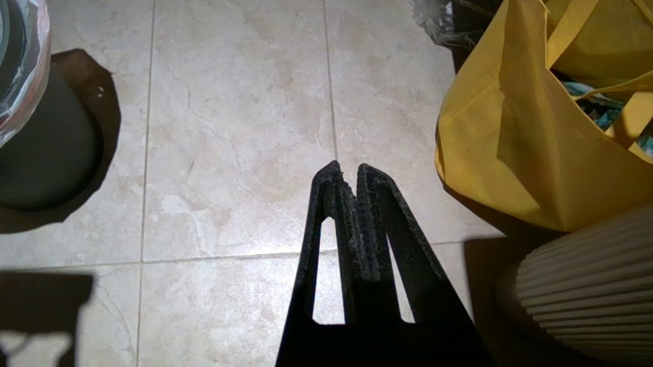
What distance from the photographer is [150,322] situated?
656 millimetres

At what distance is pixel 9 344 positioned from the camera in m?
0.644

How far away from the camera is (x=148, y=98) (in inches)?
30.45

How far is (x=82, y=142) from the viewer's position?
0.687 meters

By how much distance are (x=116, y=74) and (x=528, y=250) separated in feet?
2.400

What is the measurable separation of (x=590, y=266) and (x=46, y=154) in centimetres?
67.4

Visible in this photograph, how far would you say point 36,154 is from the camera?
23.88 inches

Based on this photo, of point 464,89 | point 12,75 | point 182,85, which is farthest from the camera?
point 182,85

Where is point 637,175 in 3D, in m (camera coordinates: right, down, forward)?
(0.280, -0.007, 0.424)

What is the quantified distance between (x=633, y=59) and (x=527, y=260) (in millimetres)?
261

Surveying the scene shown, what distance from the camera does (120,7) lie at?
2.738ft

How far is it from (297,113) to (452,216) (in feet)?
0.978

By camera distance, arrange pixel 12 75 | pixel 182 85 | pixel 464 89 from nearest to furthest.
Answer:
1. pixel 12 75
2. pixel 464 89
3. pixel 182 85

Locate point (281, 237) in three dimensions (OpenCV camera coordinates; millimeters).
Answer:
(-70, 82, 702)

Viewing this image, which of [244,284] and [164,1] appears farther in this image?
[164,1]

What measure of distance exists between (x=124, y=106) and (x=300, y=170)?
12.36 inches

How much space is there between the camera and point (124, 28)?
2.686ft

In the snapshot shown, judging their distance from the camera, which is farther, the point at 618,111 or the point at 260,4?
the point at 260,4

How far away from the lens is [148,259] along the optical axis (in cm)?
68.5

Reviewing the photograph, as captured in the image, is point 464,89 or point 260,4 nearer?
point 464,89

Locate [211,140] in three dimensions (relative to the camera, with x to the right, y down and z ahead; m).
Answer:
(-0.188, -0.069, 0.751)

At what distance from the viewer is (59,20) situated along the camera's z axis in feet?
2.697

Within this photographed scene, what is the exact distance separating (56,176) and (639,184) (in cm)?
72.1
